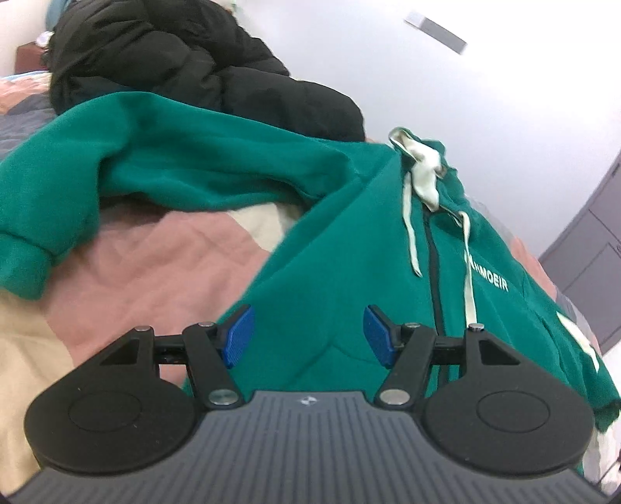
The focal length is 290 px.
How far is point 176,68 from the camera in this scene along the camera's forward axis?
308mm

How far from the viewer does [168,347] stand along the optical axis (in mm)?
90

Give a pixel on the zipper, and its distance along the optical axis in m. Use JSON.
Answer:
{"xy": [433, 271], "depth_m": 0.350}

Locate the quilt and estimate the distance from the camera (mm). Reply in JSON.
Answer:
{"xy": [155, 264], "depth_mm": 205}

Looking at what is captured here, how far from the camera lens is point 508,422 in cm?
4.4

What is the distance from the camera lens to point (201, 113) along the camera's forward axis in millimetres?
250

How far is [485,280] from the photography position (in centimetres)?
39.1

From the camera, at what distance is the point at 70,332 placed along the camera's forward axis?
144 millimetres

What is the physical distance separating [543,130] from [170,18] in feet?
6.13

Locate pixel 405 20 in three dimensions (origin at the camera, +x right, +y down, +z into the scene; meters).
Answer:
(0.504, -1.218, 1.137)

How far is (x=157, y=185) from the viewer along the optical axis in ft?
0.75

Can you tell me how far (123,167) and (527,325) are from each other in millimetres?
535

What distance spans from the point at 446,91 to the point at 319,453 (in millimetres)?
1704

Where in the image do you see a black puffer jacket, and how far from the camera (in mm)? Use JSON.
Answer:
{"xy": [186, 66], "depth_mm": 324}

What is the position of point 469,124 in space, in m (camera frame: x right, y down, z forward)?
(0.888, -0.696, 1.354)

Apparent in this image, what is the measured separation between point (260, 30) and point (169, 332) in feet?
5.78

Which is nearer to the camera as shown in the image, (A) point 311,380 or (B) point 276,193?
(A) point 311,380

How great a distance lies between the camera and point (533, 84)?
1.09m

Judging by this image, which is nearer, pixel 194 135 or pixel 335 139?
pixel 194 135

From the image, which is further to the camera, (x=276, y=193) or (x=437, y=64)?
(x=437, y=64)
